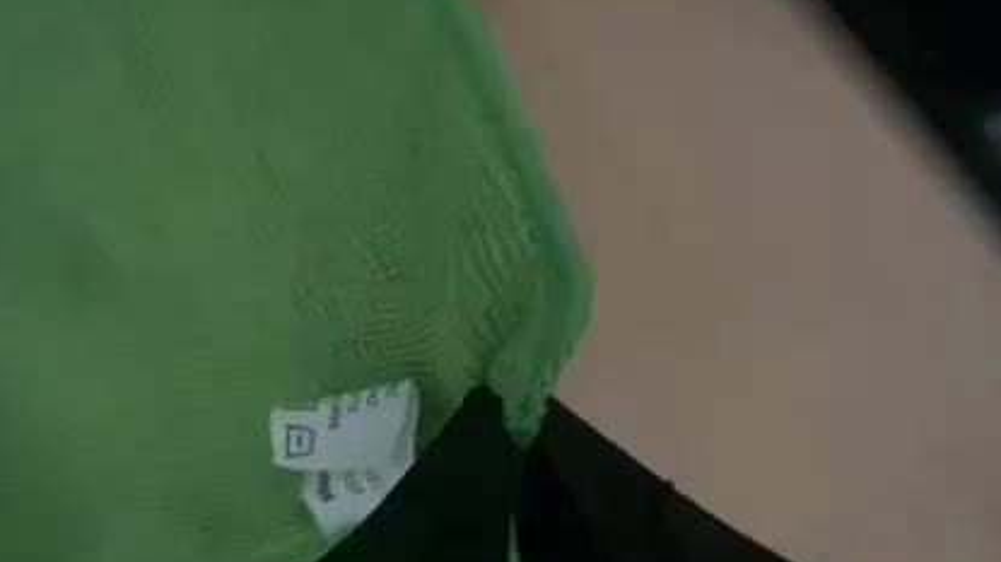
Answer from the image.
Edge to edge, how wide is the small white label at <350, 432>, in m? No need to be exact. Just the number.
0.01
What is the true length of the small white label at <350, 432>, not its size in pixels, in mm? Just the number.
24
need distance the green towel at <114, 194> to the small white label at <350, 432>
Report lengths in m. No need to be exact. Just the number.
0.06
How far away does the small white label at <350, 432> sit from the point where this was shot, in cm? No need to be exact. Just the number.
12
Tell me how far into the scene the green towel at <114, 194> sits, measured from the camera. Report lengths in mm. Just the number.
130
